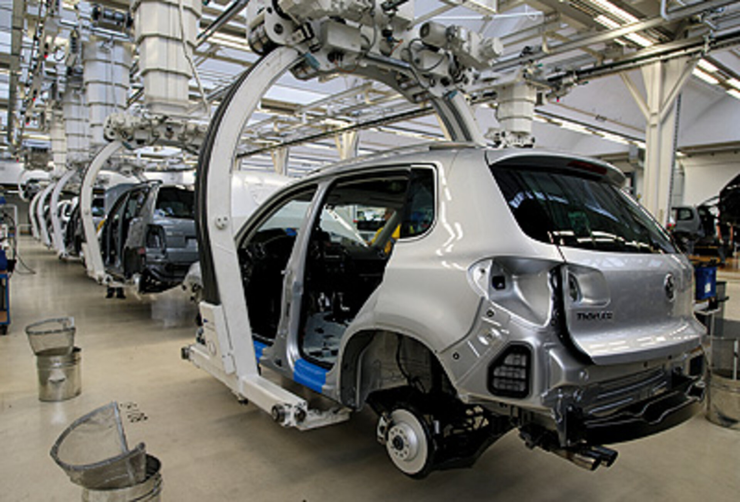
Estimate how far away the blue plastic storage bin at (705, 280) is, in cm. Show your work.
Endpoints: (705, 264), (705, 301)
True span: about 27.5 cm
Span in the image = 301 - 264 = 37 px
Focal length: about 480 px
Depth = focal length * true span / span in the image = 480 * 27.5 / 37 = 356.8 cm
